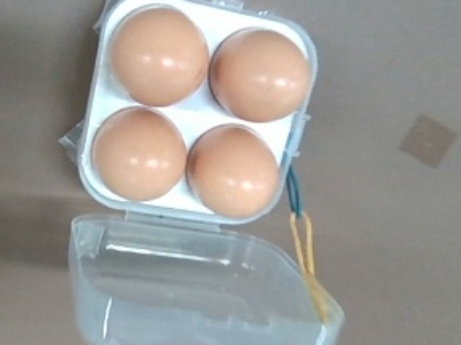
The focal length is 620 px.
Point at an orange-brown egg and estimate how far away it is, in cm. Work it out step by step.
Position in the image: (232, 168)
Opposite edges: (199, 138), (265, 205)
Size in pixels = √((265 - 199)² + (205 - 138)²) = 94 px
Physical size ≈ 4.3 cm
Distance = focal length · physical size / size in pixels = 620 · 4.3 / 94 = 28.4 cm
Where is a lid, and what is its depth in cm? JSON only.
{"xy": [206, 309], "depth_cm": 22.7}
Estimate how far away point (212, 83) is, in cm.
27.7
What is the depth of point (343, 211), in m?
0.360
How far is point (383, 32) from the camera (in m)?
0.323
